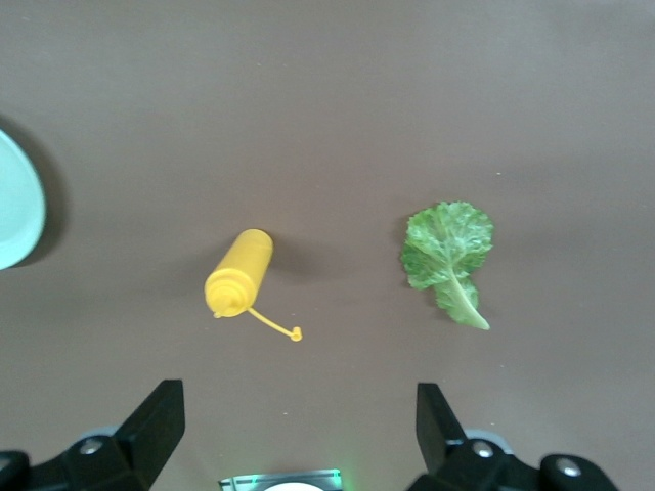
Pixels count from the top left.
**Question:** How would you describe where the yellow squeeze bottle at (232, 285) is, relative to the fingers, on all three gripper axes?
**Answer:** 76 millimetres to the left, 1 millimetre up, 199 millimetres forward

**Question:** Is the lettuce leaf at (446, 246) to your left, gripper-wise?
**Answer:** no

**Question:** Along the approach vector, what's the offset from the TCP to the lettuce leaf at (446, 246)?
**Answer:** 326 millimetres

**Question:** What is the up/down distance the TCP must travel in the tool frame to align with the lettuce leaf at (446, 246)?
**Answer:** 23 millimetres up

